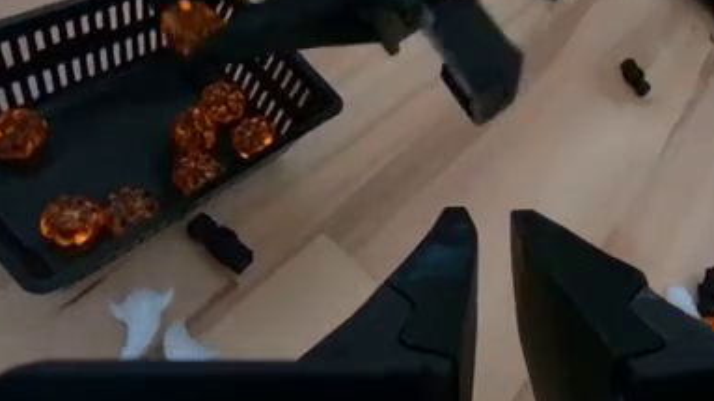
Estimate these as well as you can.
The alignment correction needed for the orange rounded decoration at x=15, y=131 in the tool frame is 21 centimeters left and 4 centimeters down.
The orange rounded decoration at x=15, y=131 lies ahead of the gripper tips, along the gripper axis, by 16 centimeters.
